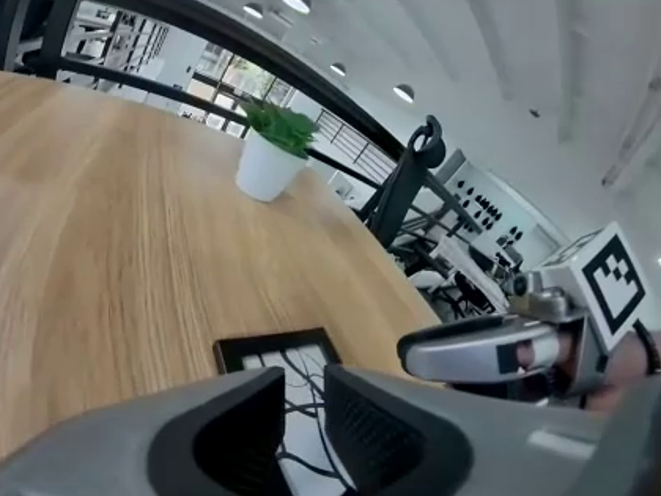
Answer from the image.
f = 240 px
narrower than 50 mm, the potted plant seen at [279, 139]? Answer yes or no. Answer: No.
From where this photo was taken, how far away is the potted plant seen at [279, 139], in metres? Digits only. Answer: 0.326
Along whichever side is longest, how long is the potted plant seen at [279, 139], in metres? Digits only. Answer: 0.147
